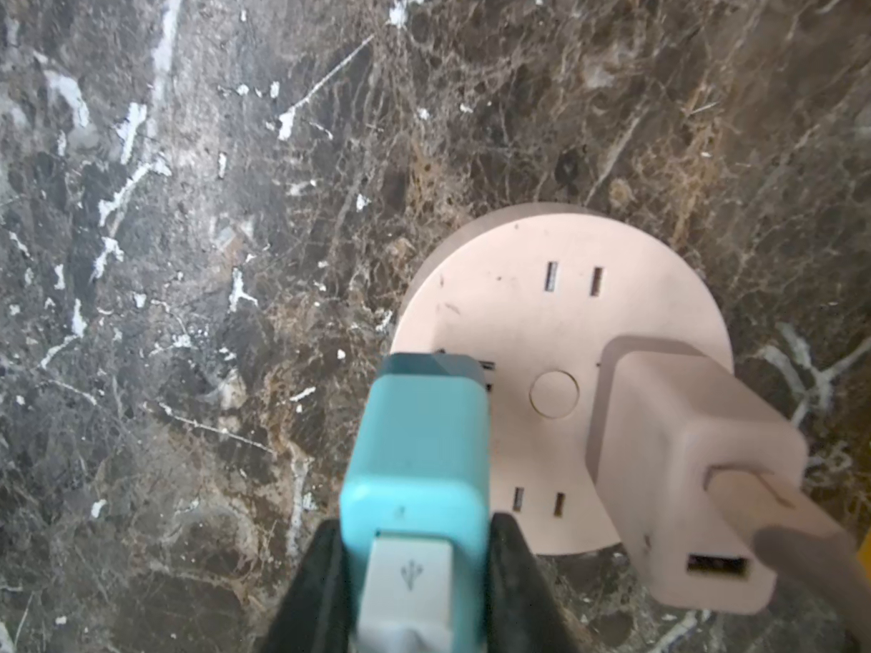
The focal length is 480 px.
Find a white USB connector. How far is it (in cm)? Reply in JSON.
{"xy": [405, 624], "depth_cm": 6.6}
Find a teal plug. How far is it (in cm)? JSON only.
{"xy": [414, 493], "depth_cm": 7.7}
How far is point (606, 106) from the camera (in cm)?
15.1
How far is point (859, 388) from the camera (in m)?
0.17
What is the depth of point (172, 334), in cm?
17.5
